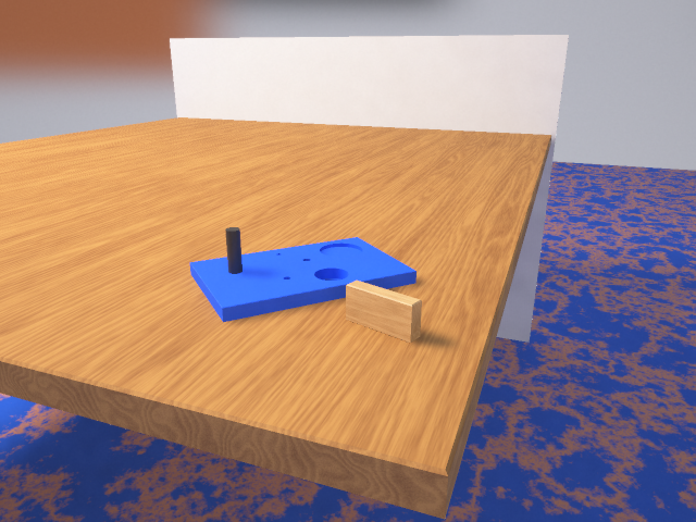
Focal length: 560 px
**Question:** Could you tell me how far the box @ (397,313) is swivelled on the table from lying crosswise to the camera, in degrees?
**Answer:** 39

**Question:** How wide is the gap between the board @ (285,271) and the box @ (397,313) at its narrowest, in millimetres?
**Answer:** 33

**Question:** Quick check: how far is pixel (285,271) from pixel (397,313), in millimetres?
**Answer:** 134

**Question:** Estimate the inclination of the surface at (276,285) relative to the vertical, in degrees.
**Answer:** 90

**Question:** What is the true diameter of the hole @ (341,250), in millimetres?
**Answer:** 42

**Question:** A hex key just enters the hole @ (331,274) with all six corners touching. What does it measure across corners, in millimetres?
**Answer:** 30

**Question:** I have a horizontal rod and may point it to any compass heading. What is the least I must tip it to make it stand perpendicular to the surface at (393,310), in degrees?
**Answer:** 0

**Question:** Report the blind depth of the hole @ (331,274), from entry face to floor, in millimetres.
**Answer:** 9

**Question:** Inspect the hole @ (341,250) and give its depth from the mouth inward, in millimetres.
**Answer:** 4

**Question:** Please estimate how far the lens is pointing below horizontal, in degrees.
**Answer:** 20

